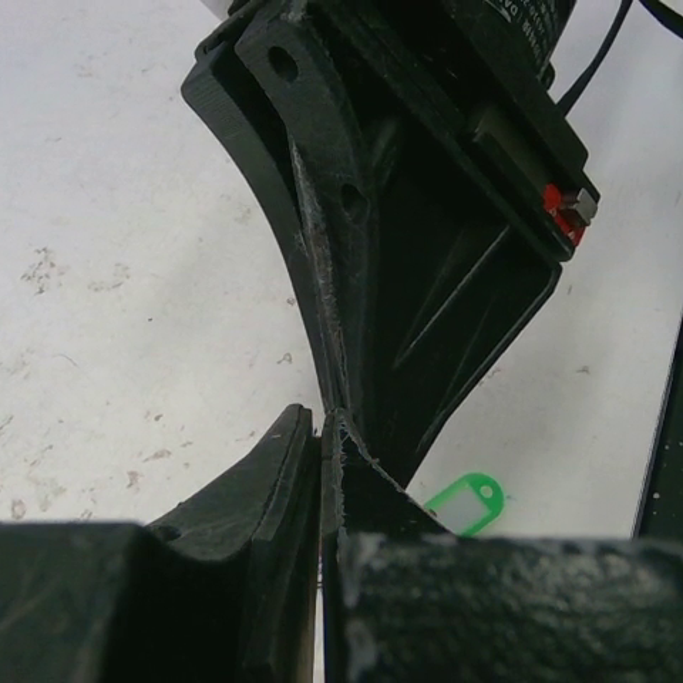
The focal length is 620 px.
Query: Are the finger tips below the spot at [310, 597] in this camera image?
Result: no
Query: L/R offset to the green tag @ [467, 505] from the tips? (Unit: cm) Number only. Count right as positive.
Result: +6.0
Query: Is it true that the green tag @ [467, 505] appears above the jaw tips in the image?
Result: no
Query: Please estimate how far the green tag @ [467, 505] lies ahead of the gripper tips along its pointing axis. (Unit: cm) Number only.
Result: 3.7
